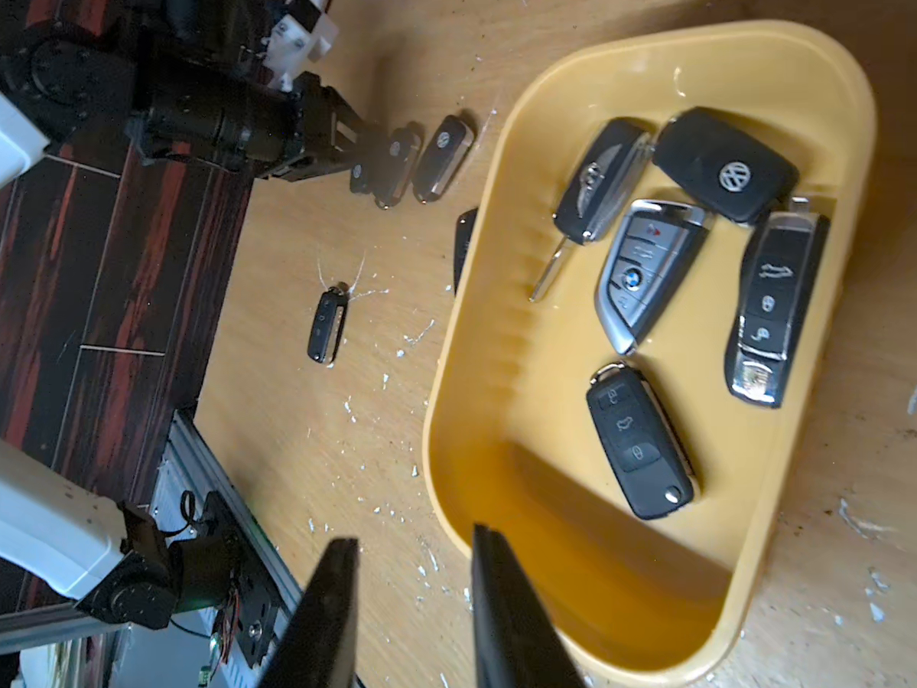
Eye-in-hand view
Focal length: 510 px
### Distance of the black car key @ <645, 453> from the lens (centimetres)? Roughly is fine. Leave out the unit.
24

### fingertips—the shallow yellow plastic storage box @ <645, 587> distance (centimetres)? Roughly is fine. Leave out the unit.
21

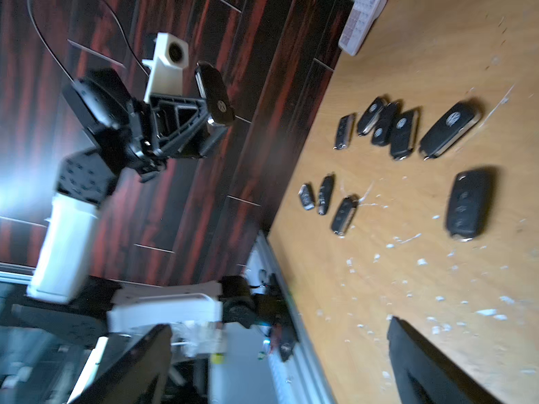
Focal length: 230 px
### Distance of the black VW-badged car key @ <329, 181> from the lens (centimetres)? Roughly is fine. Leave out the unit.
48

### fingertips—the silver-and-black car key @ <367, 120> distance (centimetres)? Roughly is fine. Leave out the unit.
41

